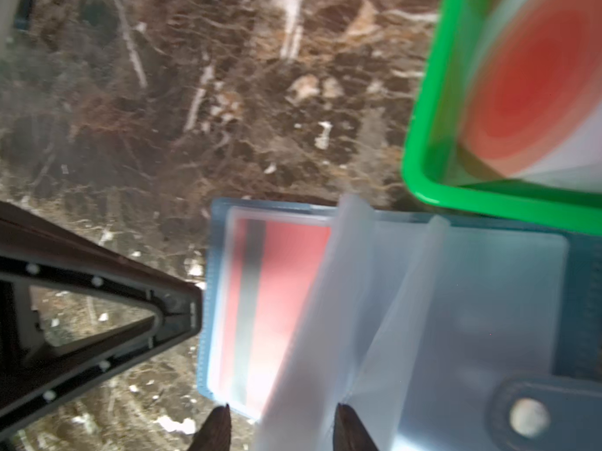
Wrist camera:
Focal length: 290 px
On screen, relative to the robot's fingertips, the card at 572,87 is higher.
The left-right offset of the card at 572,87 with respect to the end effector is 71 mm right.
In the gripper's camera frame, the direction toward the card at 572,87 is up.
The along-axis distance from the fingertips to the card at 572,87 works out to 19 mm.
